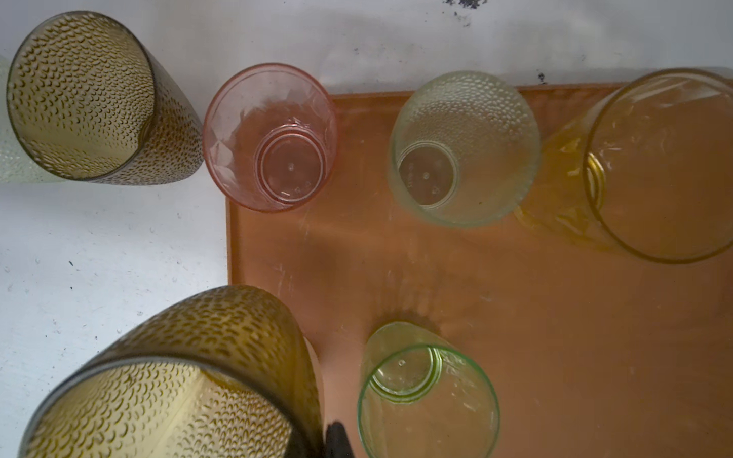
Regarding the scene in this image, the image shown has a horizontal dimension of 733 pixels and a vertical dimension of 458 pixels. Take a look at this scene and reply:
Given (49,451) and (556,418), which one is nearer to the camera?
(49,451)

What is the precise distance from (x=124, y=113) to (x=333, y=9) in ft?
0.549

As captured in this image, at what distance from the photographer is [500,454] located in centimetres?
26.6

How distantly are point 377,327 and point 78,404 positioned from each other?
0.654ft

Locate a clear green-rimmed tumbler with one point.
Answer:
[427,419]

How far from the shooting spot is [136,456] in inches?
3.90

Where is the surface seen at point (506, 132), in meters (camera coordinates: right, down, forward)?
(0.072, -0.047, 0.195)

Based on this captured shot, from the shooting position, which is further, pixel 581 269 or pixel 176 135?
pixel 581 269

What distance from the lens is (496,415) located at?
0.183m

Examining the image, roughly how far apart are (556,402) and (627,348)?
6.2 centimetres

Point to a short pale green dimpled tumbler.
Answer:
(464, 148)

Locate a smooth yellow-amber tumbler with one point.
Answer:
(676,166)

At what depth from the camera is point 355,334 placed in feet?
0.840

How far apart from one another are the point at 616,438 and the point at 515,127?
0.236 metres

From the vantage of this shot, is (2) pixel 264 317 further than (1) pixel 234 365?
Yes

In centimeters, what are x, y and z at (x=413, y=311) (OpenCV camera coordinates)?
(3.3, 5.8, 26.0)

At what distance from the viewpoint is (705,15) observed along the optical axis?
283mm

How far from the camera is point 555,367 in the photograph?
10.60 inches

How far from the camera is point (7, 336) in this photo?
0.234 meters

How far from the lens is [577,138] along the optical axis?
7.20 inches

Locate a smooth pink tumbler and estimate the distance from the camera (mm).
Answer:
(270,137), 245 mm
